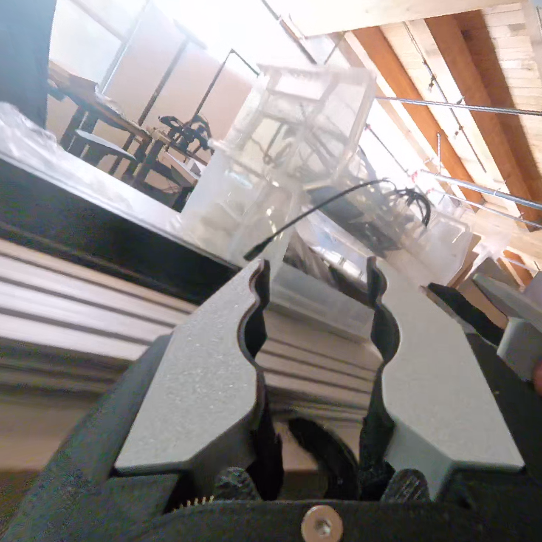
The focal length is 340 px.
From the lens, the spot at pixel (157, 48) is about 415.6 centimetres away.
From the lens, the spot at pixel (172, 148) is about 366.8 centimetres away.
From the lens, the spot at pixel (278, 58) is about 453.9 centimetres away.
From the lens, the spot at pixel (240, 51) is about 433.2 centimetres away.
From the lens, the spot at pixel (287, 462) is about 22.9 centimetres away.
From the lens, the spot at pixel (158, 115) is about 428.3 centimetres away.
